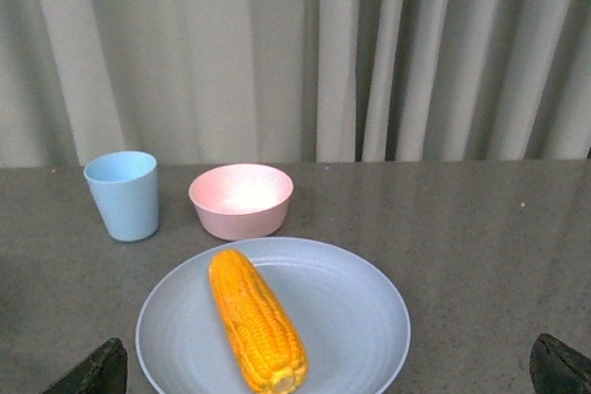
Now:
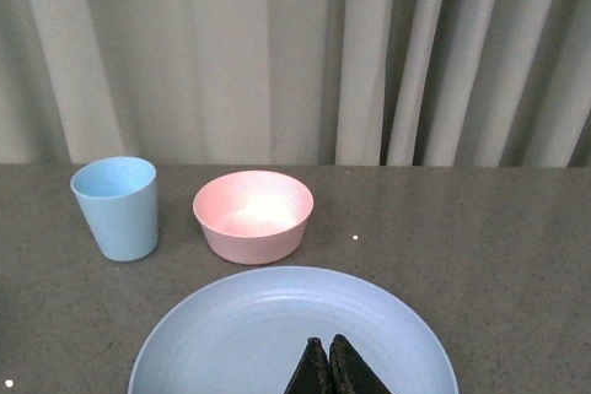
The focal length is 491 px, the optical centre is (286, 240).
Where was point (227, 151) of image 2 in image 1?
[219, 151]
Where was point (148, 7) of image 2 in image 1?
[147, 26]
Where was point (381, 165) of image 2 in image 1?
[357, 161]
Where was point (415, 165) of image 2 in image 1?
[388, 160]
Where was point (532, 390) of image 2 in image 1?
[477, 330]
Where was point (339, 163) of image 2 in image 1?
[319, 160]
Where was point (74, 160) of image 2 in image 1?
[82, 162]
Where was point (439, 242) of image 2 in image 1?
[405, 221]
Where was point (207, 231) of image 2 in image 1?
[200, 211]
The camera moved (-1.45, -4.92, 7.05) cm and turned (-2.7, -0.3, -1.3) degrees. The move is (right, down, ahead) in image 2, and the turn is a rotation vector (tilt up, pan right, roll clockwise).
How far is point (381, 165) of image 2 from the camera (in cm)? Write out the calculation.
In image 1: (357, 161)
Lens distortion: small
Without the rotation = (357, 161) rotated by (2.7, 0.3, 1.3) degrees = (362, 139)
Parallax in y = 139 - 165 = -26 px
Pixels from centre = 139 - 240 = -101 px
Depth = (focal length * move down - pixels from centre * move ahead) / parallax = (491 * (-4.92) - (-101) * 7.05) / (-26) = (-2415.72 - (-712.05)) / (-26) = -1703.67 / (-26) = 65.5 cm
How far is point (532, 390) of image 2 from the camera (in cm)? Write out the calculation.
In image 1: (477, 330)
Lens distortion: small
Without the rotation = (477, 330) rotated by (2.7, 0.3, 1.3) degrees = (477, 311)
Parallax in y = 311 - 390 = -79 px
Pixels from centre = 311 - 240 = 71 px
Depth = (focal length * move down - pixels from centre * move ahead) / parallax = (491 * (-4.92) - 71 * 7.05) / (-79) = (-2415.72 - 500.55) / (-79) = -2916.27 / (-79) = 36.9 cm
